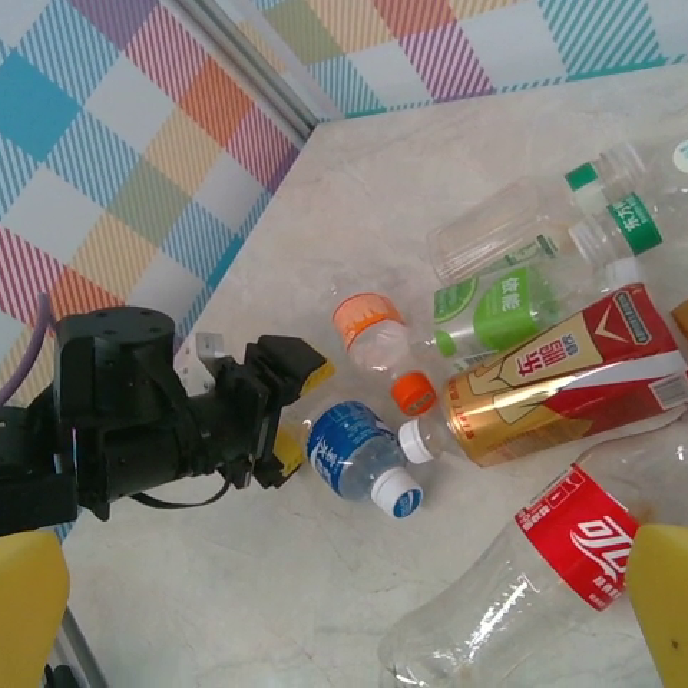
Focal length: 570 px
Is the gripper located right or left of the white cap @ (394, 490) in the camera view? left
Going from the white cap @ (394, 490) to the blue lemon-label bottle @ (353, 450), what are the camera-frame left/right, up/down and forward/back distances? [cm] 2.8 centimeters left, 2.5 centimeters up, 1.2 centimeters forward
